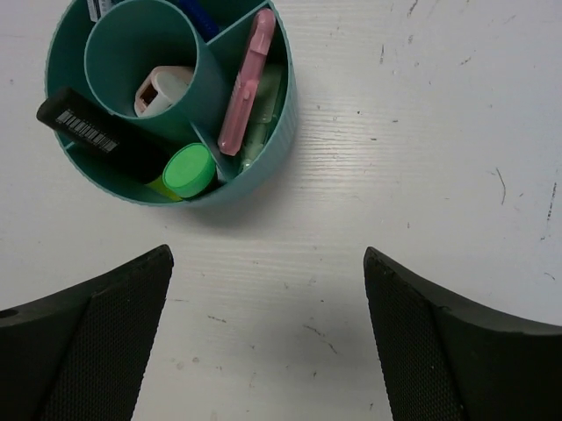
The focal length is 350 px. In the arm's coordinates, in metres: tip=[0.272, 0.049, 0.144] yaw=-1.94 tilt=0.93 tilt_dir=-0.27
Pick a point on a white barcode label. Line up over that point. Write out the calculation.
White barcode label: at (83, 131)
Going straight down, the gripper lands at: (293, 241)
Offset right in the picture ~ -0.105 m
Offset up in the picture ~ 0.062 m
Picture right, in the arm's axes = (cos(yaw), sin(yaw)) = (cos(-1.94), sin(-1.94)) = (-0.361, -0.933)
Picture up, in the arm's axes = (-sin(yaw), cos(yaw)) = (0.933, -0.361)
Move = offset right * picture right + offset up * picture up = -0.105 * (-0.361, -0.933) + 0.062 * (0.933, -0.361) = (0.096, 0.076) m
New position = tip + move = (0.272, 0.049) + (0.096, 0.076) = (0.368, 0.125) m
Distance to move = sqrt(0.096**2 + 0.076**2) = 0.122 m
Lined up before moving (within 0.02 m)? 0.122 >= 0.02, so no
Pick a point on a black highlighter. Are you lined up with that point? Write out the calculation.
Black highlighter: at (118, 147)
Going straight down, the gripper lands at: (293, 241)
Offset right in the picture ~ -0.095 m
Offset up in the picture ~ 0.058 m
Picture right, in the arm's axes = (cos(yaw), sin(yaw)) = (cos(-1.94), sin(-1.94)) = (-0.361, -0.933)
Picture up, in the arm's axes = (-sin(yaw), cos(yaw)) = (0.933, -0.361)
Move = offset right * picture right + offset up * picture up = -0.095 * (-0.361, -0.933) + 0.058 * (0.933, -0.361) = (0.088, 0.068) m
New position = tip + move = (0.272, 0.049) + (0.088, 0.068) = (0.360, 0.117) m
Distance to move = sqrt(0.088**2 + 0.068**2) = 0.111 m
Lined up (within 0.02 m)? 0.111 >= 0.02, so no
